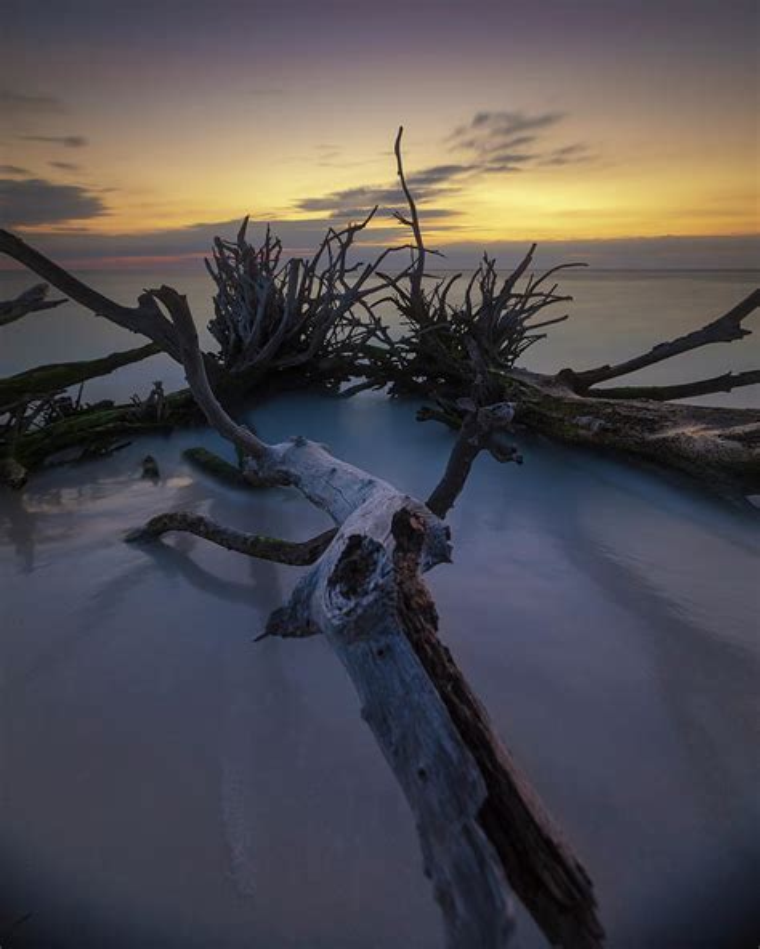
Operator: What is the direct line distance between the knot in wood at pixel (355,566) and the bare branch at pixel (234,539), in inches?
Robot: Around 43.6 inches, point to point.
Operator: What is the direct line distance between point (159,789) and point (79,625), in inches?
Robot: Around 29.0 inches, point to point.
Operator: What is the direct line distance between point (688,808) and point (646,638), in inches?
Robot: Around 24.0 inches, point to point.
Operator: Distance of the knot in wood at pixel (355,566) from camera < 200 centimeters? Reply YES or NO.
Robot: YES
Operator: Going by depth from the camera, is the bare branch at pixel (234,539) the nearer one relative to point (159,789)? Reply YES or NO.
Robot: NO
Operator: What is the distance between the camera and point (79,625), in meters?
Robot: I'd say 2.175 meters.
